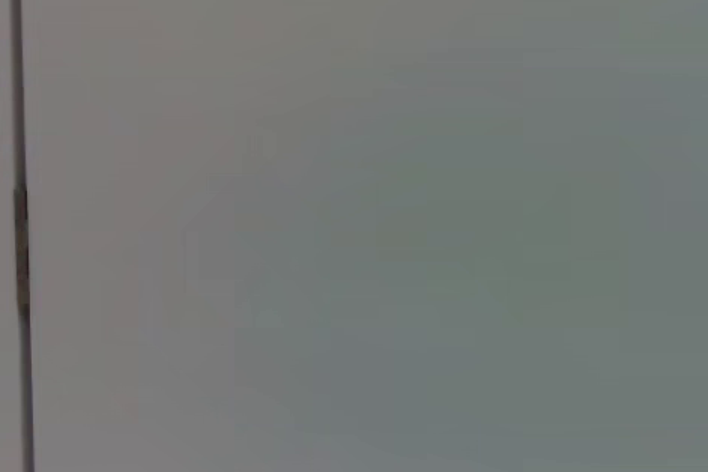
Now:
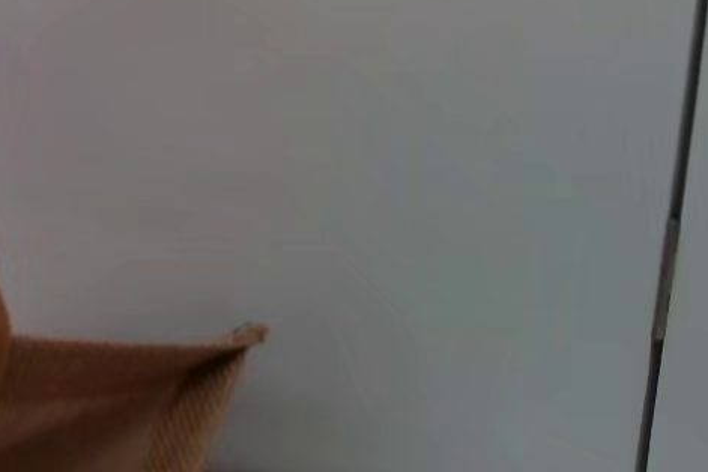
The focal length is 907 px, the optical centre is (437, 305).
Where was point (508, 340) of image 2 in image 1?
out of view
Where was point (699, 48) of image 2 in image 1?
[17, 29]
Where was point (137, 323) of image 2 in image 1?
out of view
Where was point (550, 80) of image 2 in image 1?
out of view
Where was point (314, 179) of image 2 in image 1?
out of view
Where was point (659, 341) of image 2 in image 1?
[25, 306]
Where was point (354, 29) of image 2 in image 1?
out of view
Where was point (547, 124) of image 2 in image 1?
out of view
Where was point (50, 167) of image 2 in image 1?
out of view
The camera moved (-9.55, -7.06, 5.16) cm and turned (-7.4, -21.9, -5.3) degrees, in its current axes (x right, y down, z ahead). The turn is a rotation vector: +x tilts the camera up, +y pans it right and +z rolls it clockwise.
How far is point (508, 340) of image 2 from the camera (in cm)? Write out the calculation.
In image 1: out of view, so can't triangulate
Depth by eye: about 36.7 cm
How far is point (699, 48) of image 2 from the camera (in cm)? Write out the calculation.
In image 1: (17, 29)
Lens distortion: small
With the camera's turn undone = (17, 29) rotated by (7.4, 21.9, 5.3) degrees = (411, -95)
Parallax in x = 411 - 699 = -288 px
Pixels from centre = 411 - 437 = -26 px
Depth = (focal length * move right - pixels from centre * move ahead) / parallax = (907 * (-9.55) - (-26) * 5.16) / (-288) = (-8661.85 - (-134.16)) / (-288) = -8527.69 / (-288) = 29.6 cm
